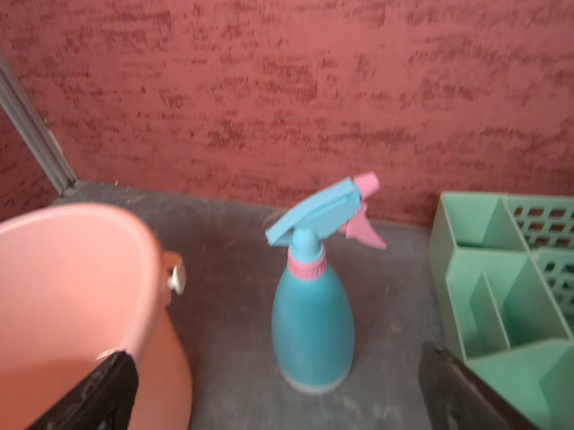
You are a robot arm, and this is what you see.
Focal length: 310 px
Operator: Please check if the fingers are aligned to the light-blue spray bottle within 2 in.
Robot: No
